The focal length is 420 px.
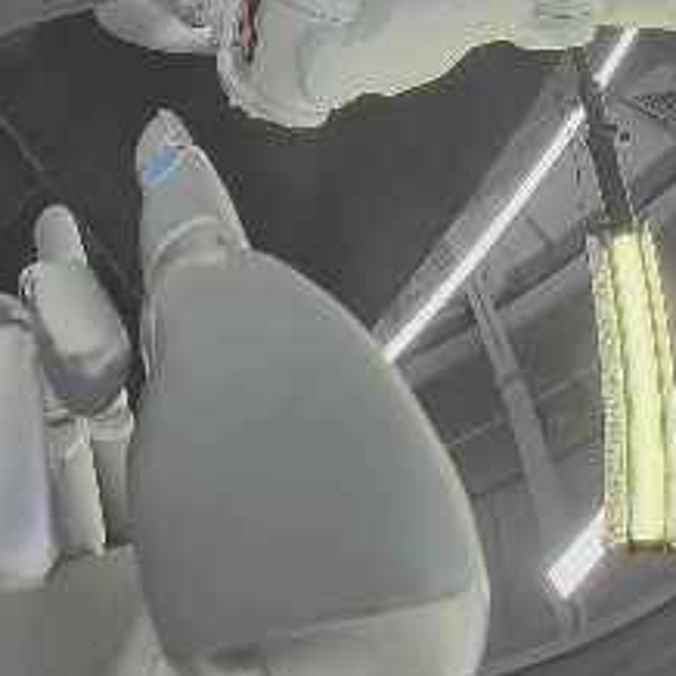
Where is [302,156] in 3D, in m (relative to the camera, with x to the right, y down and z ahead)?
(-0.086, -0.408, 1.150)

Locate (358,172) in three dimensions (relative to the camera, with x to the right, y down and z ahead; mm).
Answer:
(75, -396, 1260)

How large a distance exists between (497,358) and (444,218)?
60.51 inches

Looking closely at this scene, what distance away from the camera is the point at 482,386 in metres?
3.08

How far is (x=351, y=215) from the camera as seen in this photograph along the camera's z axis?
1.30 m

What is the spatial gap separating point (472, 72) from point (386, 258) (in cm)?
59.7

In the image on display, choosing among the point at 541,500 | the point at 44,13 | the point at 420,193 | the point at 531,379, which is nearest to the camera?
the point at 44,13

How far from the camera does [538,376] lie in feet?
9.47

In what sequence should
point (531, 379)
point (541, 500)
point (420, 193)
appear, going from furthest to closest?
point (531, 379)
point (541, 500)
point (420, 193)

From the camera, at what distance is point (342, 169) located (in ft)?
4.03

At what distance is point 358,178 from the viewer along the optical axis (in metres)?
1.27

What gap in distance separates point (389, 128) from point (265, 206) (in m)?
0.44

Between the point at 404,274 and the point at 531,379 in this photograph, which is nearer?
the point at 404,274

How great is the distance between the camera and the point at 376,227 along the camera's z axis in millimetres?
1367

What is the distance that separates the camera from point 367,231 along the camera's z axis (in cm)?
135.4

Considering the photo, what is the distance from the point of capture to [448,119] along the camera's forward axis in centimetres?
135.4

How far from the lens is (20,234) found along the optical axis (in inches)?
26.90

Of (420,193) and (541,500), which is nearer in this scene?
(420,193)

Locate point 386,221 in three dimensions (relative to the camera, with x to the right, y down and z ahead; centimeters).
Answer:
(16.4, -29.6, 137.6)

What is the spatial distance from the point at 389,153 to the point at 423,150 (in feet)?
0.46

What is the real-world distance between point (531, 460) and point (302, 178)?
1906 mm

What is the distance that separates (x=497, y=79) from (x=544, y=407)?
6.312 ft
